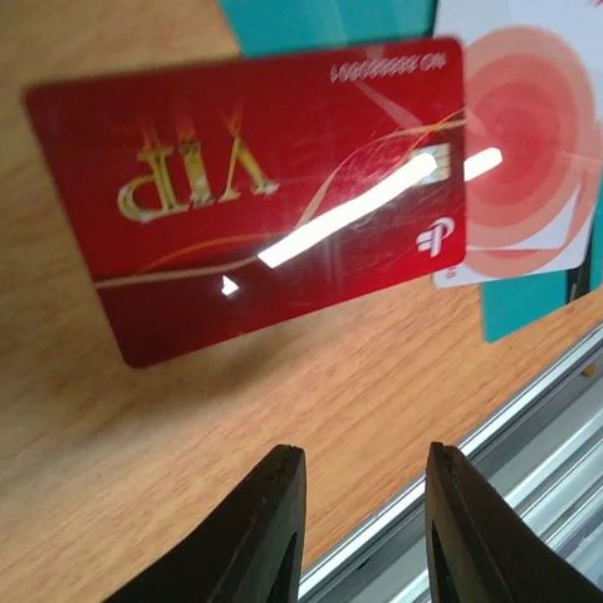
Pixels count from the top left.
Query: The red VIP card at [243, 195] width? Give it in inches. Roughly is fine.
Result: approximately 2 in
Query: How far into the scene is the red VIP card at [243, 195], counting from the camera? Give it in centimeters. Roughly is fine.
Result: approximately 10 cm
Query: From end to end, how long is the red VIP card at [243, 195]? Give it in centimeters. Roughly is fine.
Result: approximately 9 cm
